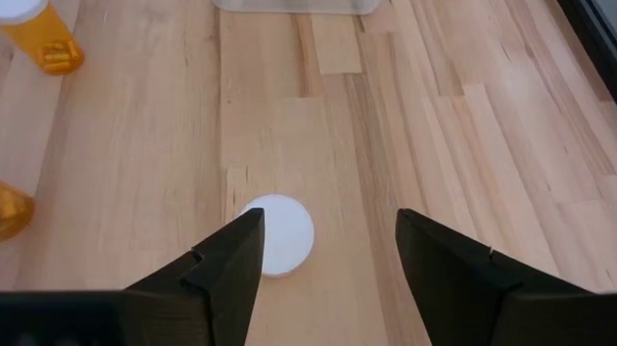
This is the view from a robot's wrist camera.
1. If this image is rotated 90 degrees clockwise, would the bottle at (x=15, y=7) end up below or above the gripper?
above
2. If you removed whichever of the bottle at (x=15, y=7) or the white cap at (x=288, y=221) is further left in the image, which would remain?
the white cap
